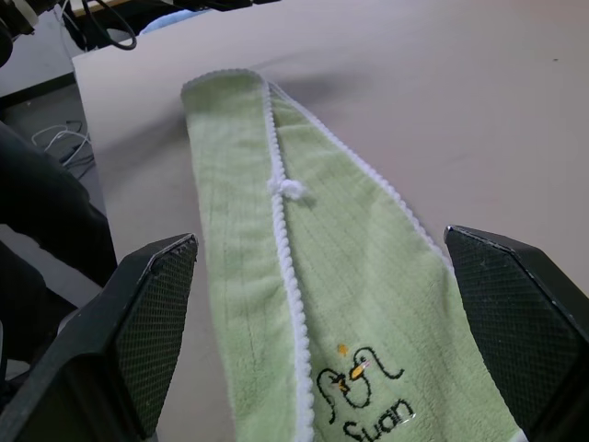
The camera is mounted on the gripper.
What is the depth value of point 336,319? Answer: 0.228 m.
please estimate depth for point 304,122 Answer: 0.377 m.
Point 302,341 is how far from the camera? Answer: 0.216 m.
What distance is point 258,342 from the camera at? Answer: 0.228 m.
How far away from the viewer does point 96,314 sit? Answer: 0.061 m.
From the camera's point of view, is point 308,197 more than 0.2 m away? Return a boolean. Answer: True
